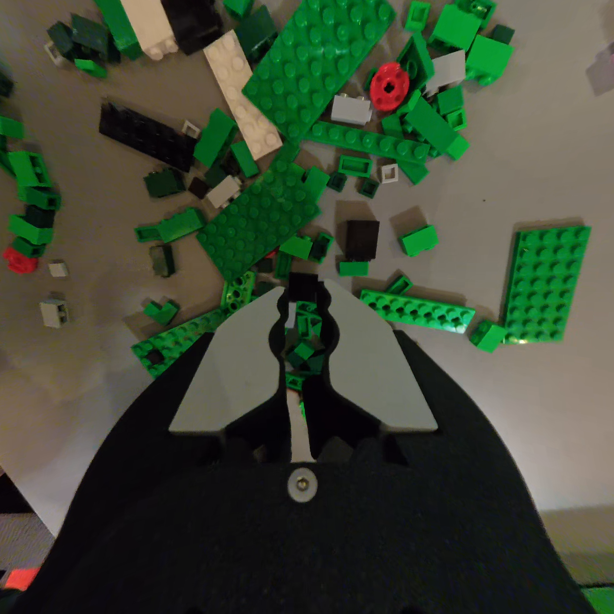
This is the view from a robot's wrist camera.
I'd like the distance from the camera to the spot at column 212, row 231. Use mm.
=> 138 millimeters.
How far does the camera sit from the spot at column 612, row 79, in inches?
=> 4.4 inches.
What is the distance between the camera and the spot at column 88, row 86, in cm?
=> 12.5 centimeters.
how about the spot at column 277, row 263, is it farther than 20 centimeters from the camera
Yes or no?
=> No.
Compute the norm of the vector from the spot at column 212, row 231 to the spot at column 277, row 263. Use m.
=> 0.038 meters.
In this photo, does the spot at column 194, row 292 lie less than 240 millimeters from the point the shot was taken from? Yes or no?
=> Yes.
